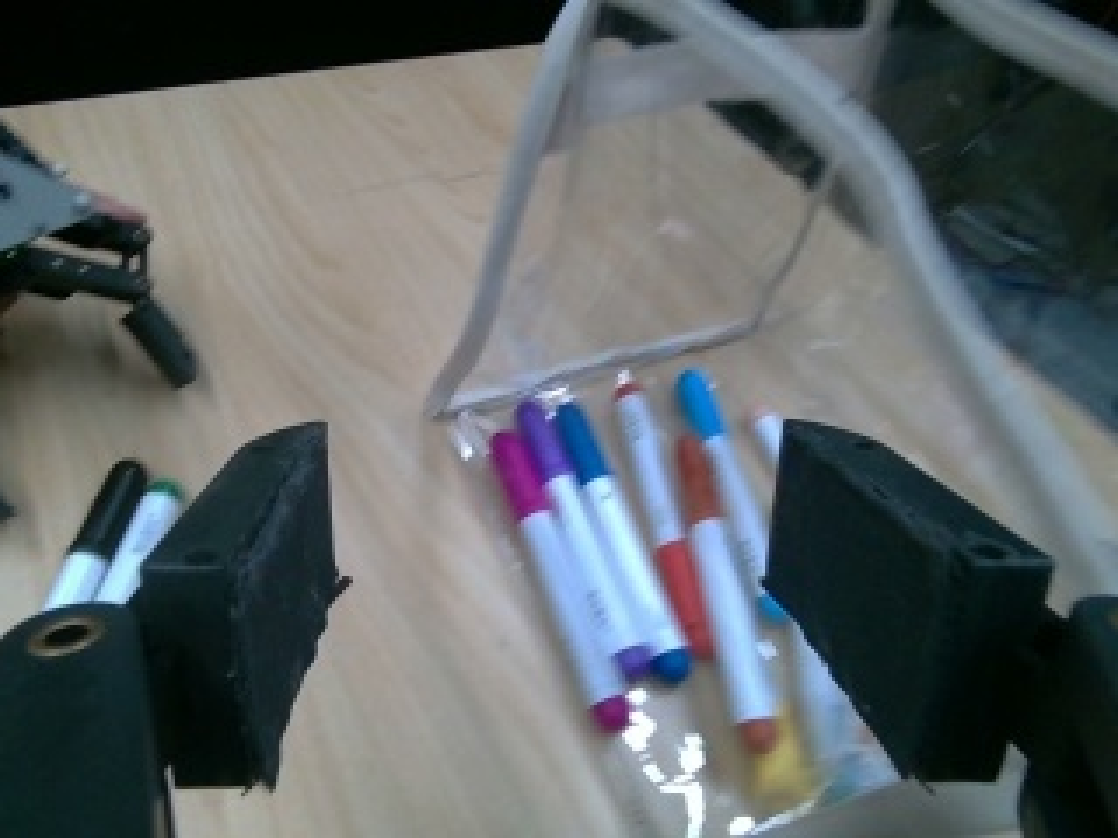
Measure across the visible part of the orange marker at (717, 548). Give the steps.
Physical size ≈ 13.6 cm
Opposite edges: (692, 437), (763, 753)
Size in the image = √((763 - 692)² + (753 - 437)²) = 324 px
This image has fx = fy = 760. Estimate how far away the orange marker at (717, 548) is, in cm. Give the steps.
Depth = focal length · physical size / size in the image = 760 · 13.6 / 324 = 31.9 cm
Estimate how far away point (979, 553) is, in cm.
7.0
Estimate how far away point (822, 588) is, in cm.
9.0
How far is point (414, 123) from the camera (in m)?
0.531
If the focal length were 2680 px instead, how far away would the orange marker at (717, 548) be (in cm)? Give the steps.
Depth = focal length · physical size / size in the image = 2680 · 13.6 / 324 = 112.5 cm
